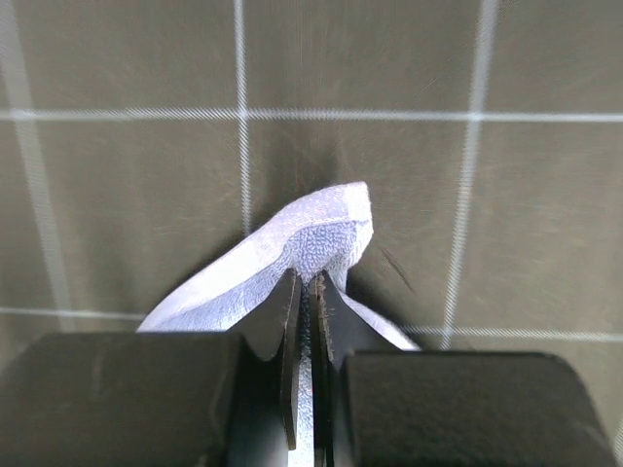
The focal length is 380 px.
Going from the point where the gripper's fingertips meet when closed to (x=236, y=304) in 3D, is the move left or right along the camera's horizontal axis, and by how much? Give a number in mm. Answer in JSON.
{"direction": "left", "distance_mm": 34}

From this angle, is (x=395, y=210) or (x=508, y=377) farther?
(x=395, y=210)

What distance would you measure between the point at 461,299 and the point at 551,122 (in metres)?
0.092

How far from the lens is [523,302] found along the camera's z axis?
192 millimetres

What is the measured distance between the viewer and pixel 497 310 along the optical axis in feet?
0.639

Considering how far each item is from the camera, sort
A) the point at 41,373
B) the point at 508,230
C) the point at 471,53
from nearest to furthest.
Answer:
the point at 41,373, the point at 471,53, the point at 508,230

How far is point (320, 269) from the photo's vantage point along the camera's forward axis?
170 mm

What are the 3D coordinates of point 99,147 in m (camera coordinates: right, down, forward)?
(-0.104, -0.042, 0.185)

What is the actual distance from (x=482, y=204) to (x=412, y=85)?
6.4cm

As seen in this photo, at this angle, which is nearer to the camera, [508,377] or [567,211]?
[508,377]

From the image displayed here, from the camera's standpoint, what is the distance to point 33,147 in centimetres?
18.7

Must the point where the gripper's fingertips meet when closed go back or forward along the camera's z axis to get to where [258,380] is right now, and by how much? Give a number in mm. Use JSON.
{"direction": "back", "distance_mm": 99}

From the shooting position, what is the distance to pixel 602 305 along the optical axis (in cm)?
19.0

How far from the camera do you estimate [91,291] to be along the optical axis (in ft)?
0.687

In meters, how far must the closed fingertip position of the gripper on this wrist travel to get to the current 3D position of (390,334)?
0.055

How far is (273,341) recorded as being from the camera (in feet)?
0.254

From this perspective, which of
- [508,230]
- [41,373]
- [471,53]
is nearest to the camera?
[41,373]

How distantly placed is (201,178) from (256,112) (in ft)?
0.138

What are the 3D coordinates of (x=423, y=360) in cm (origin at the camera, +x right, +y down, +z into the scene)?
(1.0, 1.1, 3.3)

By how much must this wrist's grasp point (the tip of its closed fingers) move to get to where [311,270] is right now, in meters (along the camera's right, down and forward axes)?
(0.002, -0.001, 0.019)

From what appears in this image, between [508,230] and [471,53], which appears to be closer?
[471,53]

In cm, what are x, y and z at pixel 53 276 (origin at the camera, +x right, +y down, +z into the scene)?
(-14.4, 2.4, 20.8)

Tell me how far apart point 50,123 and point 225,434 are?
7.86 inches

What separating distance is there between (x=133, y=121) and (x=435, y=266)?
0.162 meters

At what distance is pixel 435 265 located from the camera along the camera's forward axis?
0.623 feet

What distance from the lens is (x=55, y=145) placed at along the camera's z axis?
186mm

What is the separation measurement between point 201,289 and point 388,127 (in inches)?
4.64
